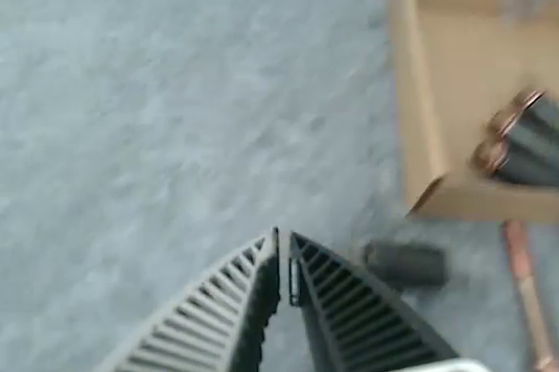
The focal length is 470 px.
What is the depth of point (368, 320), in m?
0.092
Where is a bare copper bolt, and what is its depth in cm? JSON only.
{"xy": [531, 305], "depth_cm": 18.7}
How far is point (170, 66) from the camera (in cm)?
20.9
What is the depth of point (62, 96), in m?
0.199
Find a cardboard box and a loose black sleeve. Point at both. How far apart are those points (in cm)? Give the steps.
Cardboard box: pixel (413, 82), depth ≈ 19.9 cm
Loose black sleeve: pixel (409, 264), depth ≈ 17.3 cm
Offset in the image plane ≈ 7.2 cm
Depth offset = 19.9 - 17.3 = 2.6 cm
Distance = sqrt(offset in the image plane^2 + depth offset^2) = sqrt(7.2^2 + 2.6^2) = 7.7 cm
